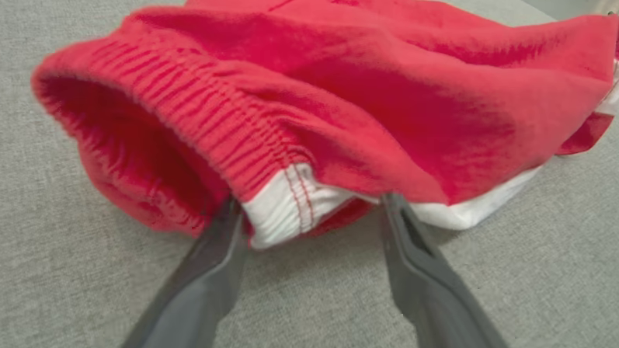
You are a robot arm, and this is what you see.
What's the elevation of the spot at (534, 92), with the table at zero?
Its height is 6.0cm.
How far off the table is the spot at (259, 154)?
It's 5.9cm up.
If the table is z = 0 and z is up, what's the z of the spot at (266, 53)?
Its height is 6.3cm.
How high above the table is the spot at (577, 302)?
It's 0.0cm up.
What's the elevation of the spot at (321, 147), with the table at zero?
It's 5.8cm up.
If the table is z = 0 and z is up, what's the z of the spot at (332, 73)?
Its height is 6.2cm.
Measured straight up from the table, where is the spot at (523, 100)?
It's 5.9cm up.
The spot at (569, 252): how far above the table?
Its height is 0.0cm.
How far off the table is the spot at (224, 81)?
Its height is 6.6cm.
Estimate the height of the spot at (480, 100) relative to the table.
Its height is 6.0cm.
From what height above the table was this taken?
It's 12.7cm up.
